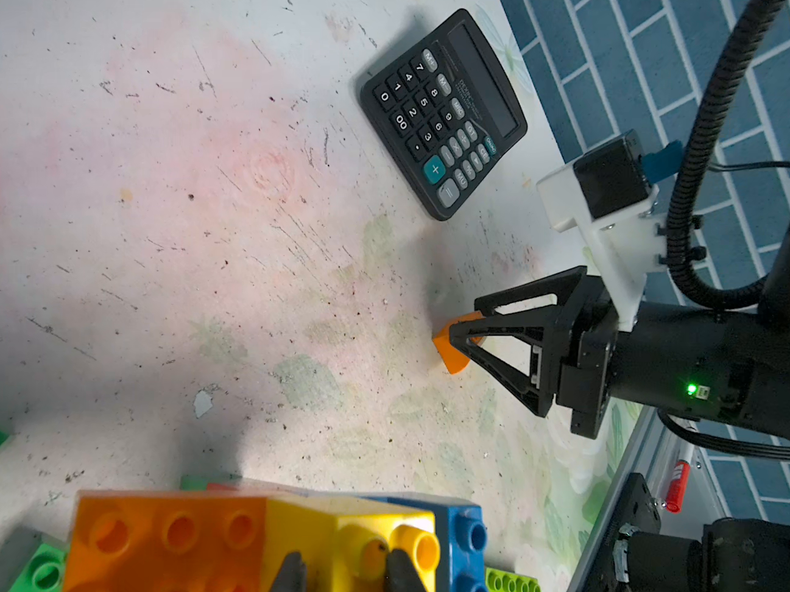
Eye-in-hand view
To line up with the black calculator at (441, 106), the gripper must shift right.
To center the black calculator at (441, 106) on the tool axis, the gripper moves 8.2 cm right and 8.6 cm up.
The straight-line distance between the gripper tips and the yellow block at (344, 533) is 1.6 cm.
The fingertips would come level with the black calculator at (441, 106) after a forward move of 32.2 cm.
